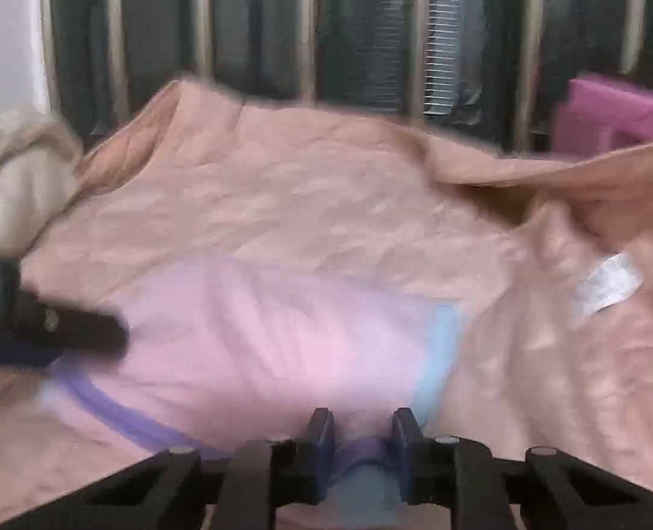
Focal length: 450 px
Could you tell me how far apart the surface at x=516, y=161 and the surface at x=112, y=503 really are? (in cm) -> 34.6 centimeters.
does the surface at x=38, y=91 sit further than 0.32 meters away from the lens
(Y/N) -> Y.
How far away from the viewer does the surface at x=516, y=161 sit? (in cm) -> 32.7 centimeters.
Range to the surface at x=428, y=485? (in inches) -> 3.3 inches.
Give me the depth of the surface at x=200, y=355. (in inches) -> 6.9 inches.
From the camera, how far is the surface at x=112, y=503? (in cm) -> 6.6 centimeters.
